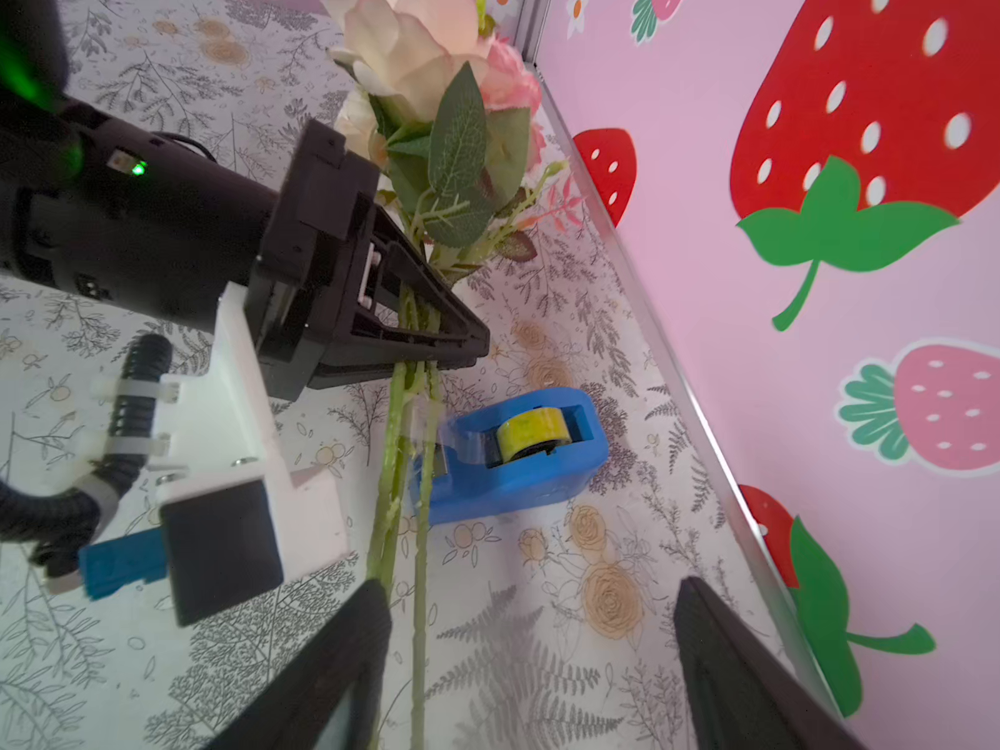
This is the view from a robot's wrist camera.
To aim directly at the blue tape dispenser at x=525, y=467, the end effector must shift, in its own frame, down.
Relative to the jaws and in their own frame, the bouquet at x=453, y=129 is 3.6 cm to the left, 9.3 cm up and 14.1 cm forward.
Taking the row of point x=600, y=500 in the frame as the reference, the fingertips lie below it.
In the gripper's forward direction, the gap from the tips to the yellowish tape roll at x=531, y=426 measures 13.8 cm.
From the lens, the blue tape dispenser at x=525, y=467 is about 24.4 cm away.
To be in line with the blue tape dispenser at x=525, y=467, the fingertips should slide 0.6 cm to the left.
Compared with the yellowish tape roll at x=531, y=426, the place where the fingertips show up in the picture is lower.
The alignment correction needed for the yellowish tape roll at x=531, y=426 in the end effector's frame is 0.2 cm to the left and 4.7 cm down.
